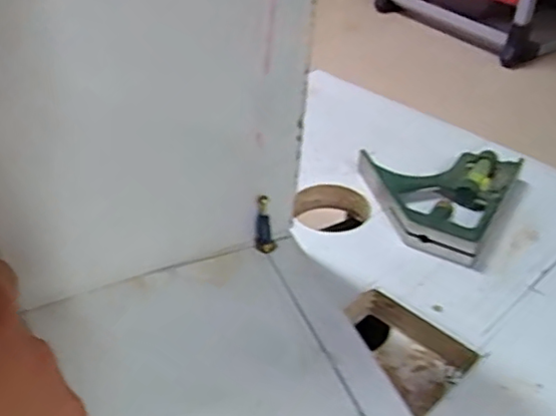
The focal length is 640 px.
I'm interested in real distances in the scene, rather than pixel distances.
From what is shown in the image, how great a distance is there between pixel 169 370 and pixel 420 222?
171 mm

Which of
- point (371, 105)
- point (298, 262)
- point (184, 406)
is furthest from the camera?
point (371, 105)

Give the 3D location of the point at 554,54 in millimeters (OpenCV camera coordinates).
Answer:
(524, -291, 1228)

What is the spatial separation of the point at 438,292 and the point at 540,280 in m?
0.059

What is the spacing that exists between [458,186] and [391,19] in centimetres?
103.7

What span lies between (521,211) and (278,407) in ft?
0.706

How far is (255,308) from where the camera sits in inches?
11.90

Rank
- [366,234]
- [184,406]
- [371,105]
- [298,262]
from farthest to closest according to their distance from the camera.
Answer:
[371,105], [366,234], [298,262], [184,406]

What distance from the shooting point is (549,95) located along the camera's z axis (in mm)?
1139

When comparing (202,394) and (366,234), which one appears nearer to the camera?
(202,394)

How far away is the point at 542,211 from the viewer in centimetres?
39.5

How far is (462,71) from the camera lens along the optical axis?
1266 millimetres

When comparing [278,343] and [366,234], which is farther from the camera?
[366,234]

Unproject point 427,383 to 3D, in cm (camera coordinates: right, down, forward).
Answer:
(7.4, 8.7, 31.6)

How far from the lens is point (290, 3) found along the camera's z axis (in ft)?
0.825

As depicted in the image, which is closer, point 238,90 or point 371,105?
point 238,90

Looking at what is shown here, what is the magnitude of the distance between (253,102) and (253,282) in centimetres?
9.0

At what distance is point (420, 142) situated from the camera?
461 mm

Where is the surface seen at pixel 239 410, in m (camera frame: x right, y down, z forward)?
(-0.016, 0.083, 0.258)

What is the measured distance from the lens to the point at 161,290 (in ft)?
1.018

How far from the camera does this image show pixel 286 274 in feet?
1.055

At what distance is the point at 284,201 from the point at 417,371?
10.9 cm

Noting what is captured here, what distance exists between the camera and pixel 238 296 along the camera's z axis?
309 mm
